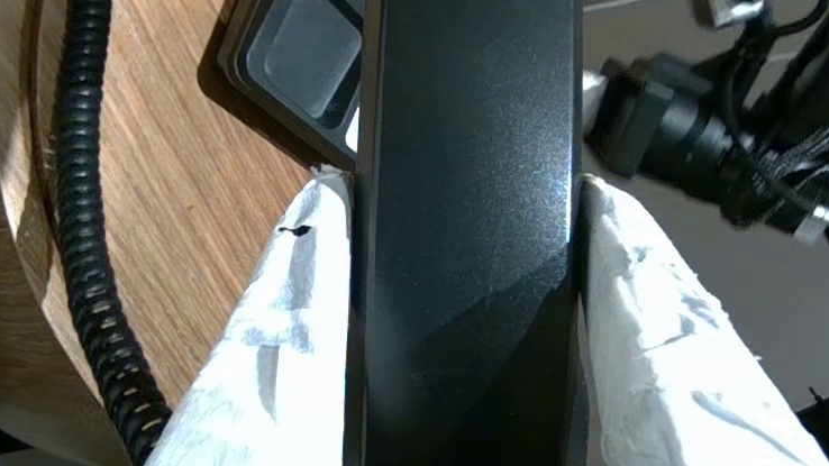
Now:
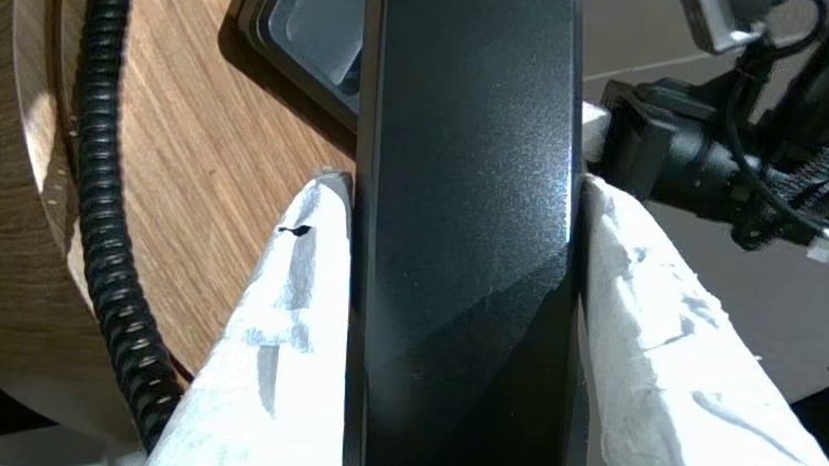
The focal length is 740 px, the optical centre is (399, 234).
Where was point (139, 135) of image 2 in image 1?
[116, 173]
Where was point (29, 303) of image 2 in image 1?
[5, 340]
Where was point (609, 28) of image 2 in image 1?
[604, 44]
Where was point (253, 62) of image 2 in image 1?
[232, 97]
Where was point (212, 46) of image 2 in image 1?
[192, 82]
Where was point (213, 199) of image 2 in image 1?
[192, 233]
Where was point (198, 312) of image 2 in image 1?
[175, 348]
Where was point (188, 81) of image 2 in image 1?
[166, 117]
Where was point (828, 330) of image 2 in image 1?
[821, 349]
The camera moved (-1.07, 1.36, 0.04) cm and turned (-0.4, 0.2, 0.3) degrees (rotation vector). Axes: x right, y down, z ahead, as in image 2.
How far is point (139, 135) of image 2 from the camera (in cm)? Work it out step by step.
In image 1: (116, 173)
Lens distortion: small
Corrected for the turn = (116, 173) rotated by (0.4, -0.2, -0.3) degrees = (113, 169)
Disparity in y = 169 - 135 = 34 px
Pixels from centre = 169 - 234 = -65 px
Depth = (focal length × move down - pixels from centre × move ahead) / disparity = (740 × 1.36 - (-65) × 0.04) / 34 = (1006.4 - (-2.6)) / 34 = 1009 / 34 = 29.7 cm
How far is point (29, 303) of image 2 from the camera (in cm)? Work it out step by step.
In image 1: (5, 340)
Lens distortion: small
Corrected for the turn = (5, 340) rotated by (0.4, -0.2, -0.3) degrees = (3, 337)
Disparity in y = 337 - 303 = 34 px
Pixels from centre = 337 - 234 = 103 px
Depth = (focal length × move down - pixels from centre × move ahead) / disparity = (740 × 1.36 - 103 × 0.04) / 34 = (1006.4 - 4.12) / 34 = 1002.28 / 34 = 29.5 cm
